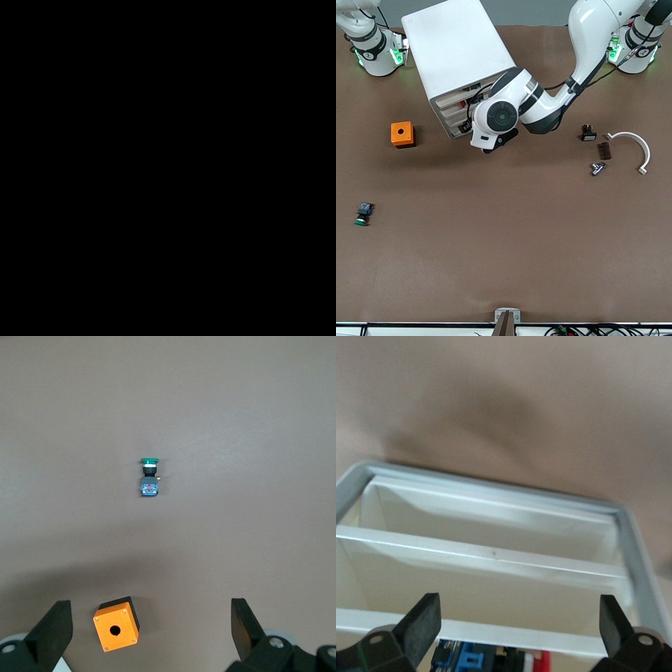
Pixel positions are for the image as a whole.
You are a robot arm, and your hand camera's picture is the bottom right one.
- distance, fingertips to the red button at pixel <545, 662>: 4.9 centimeters
